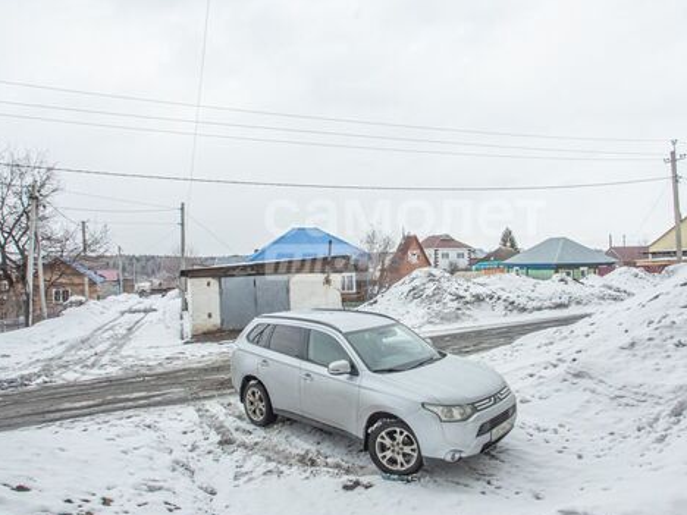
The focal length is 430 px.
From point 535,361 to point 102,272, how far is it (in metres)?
81.6

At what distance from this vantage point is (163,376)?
11591 mm

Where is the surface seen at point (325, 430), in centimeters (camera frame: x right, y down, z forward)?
(-21, 226, 566)

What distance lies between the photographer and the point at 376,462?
4.87 meters

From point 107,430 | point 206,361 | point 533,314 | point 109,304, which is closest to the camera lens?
point 107,430

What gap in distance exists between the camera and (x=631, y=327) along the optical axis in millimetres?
7672

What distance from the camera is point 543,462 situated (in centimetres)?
488

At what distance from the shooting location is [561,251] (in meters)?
41.3

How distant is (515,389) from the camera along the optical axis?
6.92 meters

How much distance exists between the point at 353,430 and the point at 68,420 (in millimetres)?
5608

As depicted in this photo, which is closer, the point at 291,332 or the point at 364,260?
the point at 291,332

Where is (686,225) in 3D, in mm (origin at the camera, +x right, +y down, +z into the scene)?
(37712, -3544, 43354)

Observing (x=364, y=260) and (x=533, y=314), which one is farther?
(x=364, y=260)

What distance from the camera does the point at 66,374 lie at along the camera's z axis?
41.4 ft

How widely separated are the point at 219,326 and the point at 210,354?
5.41m

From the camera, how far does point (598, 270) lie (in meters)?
46.3

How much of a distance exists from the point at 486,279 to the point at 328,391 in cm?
2286

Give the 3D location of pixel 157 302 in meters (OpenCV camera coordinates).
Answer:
(-18.32, 4.62, 45.96)

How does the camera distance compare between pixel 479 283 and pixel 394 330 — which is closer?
pixel 394 330

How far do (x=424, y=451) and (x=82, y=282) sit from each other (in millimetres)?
60782

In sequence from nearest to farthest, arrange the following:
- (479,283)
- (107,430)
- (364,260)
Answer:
(107,430) → (479,283) → (364,260)

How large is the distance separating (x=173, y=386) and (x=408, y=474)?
7.13 metres

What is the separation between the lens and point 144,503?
4.34 metres
